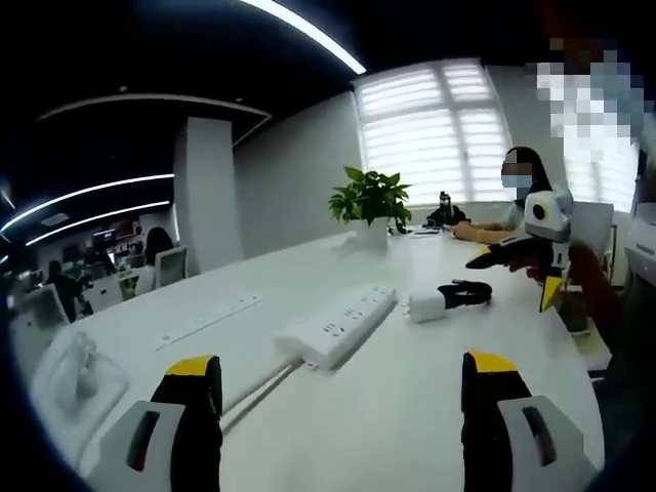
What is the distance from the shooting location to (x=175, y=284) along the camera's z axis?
70.1cm

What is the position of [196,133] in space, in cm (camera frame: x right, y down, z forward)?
(-194.1, -170.6, 216.2)

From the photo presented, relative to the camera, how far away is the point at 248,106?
2306 mm

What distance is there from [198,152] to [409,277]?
3113 millimetres

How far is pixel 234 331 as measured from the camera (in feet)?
1.059

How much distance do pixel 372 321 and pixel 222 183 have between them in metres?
3.176

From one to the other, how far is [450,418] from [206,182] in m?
3.247

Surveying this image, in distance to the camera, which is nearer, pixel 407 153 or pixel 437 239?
pixel 437 239

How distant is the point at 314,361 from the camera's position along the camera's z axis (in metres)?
0.224

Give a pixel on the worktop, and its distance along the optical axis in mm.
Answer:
(410,390), 168 mm

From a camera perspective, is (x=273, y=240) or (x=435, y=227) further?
(x=273, y=240)

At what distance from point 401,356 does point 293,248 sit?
1.017 metres

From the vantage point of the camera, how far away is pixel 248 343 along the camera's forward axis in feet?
0.926

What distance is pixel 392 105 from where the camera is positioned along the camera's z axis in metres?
2.012

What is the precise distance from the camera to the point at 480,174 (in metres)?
1.747

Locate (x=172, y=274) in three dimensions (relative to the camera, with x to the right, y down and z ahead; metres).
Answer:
(-1.313, 0.133, 1.369)

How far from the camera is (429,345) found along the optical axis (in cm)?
22.9

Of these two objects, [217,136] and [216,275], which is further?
[217,136]
